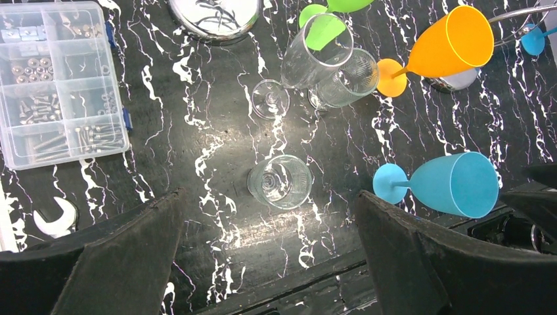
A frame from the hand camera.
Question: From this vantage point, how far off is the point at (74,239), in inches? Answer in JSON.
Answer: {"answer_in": 3.3}

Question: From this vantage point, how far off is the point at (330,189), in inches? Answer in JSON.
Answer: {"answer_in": 19.2}

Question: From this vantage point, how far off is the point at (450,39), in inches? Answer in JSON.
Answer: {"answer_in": 16.6}

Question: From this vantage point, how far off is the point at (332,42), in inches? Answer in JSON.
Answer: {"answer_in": 11.6}

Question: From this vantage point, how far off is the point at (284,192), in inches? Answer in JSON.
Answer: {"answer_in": 17.4}

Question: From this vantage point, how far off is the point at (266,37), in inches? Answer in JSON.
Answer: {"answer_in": 18.7}

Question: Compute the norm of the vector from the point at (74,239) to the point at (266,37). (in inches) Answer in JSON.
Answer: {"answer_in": 18.0}

